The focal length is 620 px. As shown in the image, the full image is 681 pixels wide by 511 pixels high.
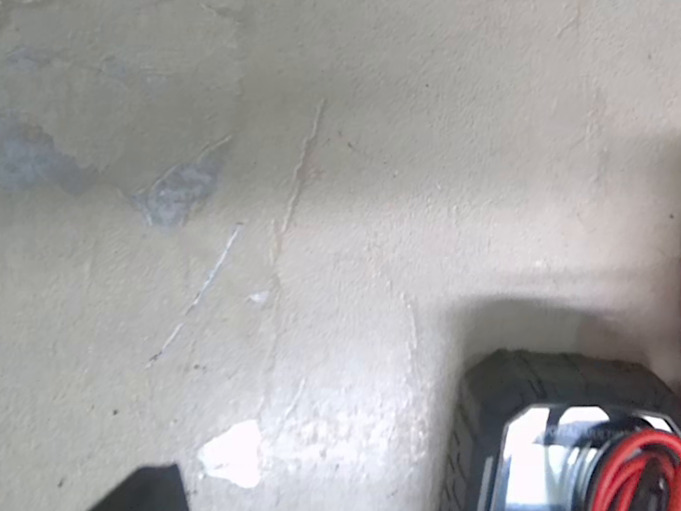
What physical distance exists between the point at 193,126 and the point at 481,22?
3.19 inches

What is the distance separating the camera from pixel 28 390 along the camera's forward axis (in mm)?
186

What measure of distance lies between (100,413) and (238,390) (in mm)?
33

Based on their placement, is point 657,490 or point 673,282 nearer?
point 657,490

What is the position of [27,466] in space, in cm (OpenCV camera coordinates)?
(-7.4, 4.7, 19.0)

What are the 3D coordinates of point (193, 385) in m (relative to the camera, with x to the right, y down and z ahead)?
(-0.036, 0.030, 0.187)

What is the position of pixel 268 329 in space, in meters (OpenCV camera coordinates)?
(-0.017, 0.017, 0.184)

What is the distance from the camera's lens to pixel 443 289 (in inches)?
7.19

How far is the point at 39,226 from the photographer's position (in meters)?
0.178

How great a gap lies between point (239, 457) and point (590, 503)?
0.094 meters

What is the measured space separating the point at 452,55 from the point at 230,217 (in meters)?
0.072

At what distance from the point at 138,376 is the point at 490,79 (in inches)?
4.68

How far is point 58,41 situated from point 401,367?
0.389ft

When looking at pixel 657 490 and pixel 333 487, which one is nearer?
pixel 657 490

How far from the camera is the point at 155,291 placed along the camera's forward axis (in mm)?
181

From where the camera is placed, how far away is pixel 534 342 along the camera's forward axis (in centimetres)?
18.7

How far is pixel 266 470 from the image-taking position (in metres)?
0.193

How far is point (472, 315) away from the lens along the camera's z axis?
0.184 metres

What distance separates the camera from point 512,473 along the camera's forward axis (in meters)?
0.163

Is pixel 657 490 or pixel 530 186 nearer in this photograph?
pixel 657 490

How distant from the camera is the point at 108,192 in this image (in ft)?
0.577
